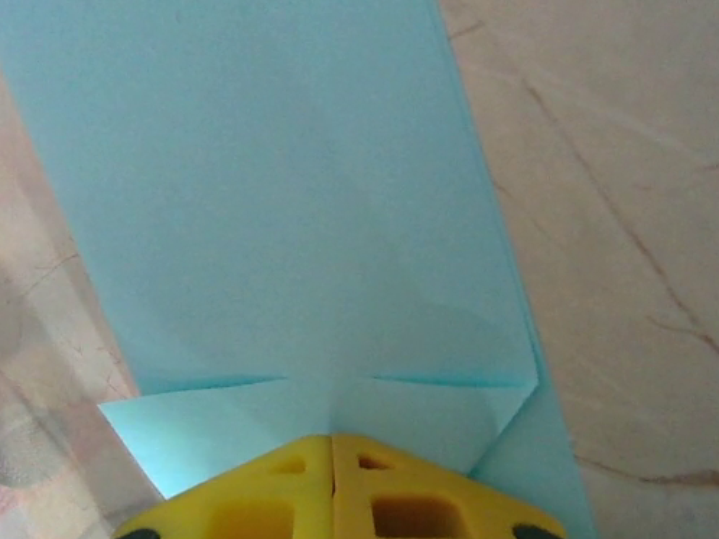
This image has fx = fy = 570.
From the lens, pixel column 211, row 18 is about 0.08 m away.
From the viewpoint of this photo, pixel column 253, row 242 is 0.09 m away.
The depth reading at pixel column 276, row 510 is 0.07 m.
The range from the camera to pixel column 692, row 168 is 0.05 m.
